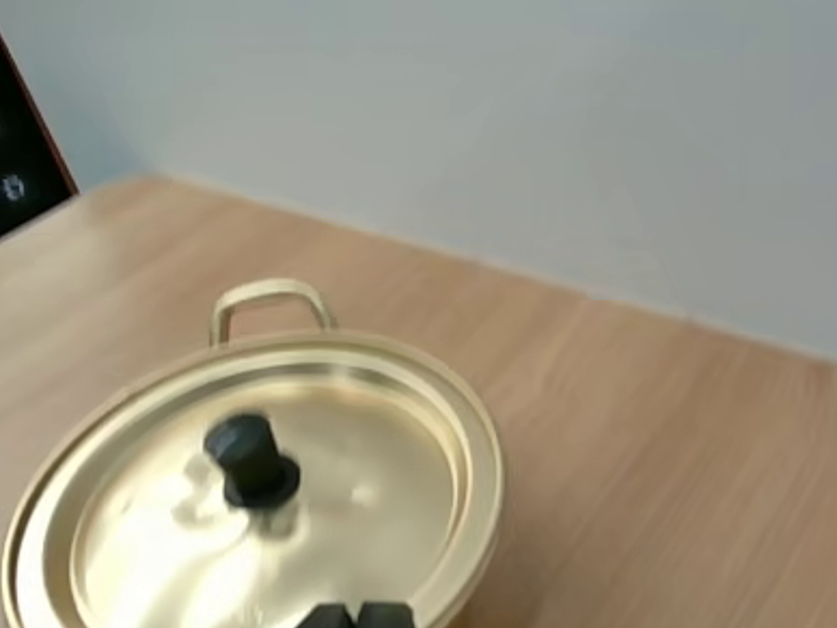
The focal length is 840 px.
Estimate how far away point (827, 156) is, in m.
0.351
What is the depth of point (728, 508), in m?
0.351
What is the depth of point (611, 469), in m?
0.375
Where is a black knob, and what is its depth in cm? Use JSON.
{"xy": [264, 478], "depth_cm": 27.6}
